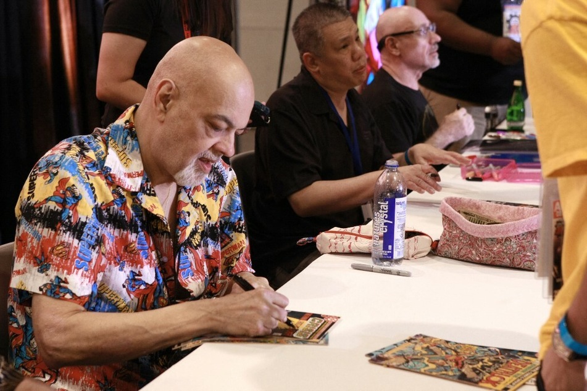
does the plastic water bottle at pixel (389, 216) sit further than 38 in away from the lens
Yes

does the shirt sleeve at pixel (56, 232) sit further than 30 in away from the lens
Yes

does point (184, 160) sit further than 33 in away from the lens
Yes

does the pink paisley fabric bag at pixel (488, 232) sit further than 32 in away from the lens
Yes

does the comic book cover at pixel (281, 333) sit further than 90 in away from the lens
No

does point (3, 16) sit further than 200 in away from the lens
No

